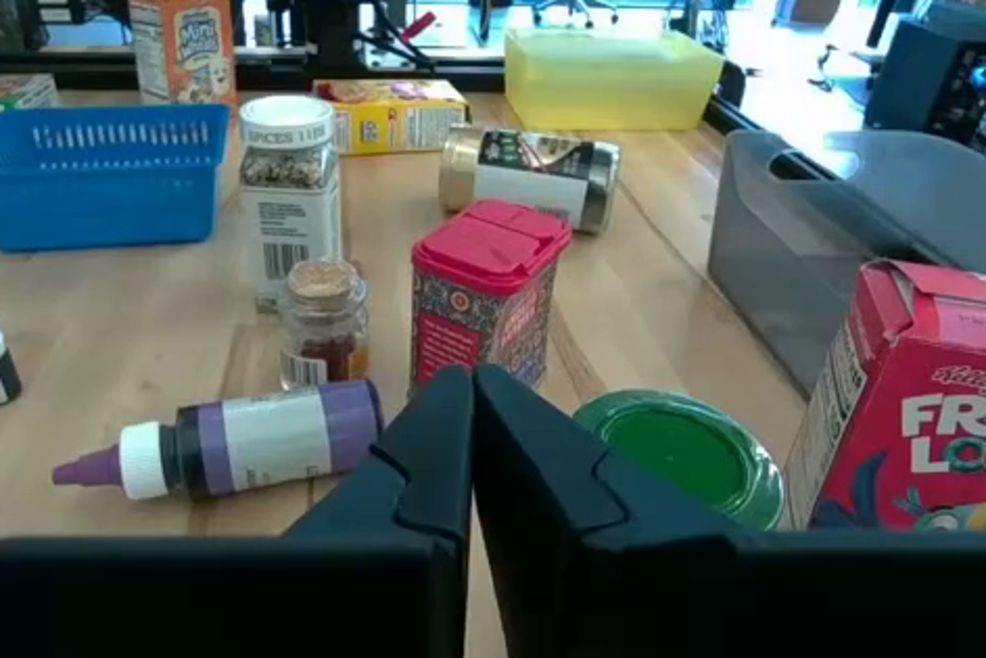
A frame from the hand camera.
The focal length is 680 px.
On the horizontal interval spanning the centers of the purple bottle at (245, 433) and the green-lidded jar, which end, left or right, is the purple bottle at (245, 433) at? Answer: Left.
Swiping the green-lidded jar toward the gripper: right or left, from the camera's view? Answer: Left.
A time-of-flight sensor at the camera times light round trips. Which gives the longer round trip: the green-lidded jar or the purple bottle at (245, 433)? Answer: The purple bottle.
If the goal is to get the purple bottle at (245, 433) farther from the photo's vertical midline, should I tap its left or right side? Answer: Right.
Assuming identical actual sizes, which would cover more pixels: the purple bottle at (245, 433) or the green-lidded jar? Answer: The green-lidded jar.
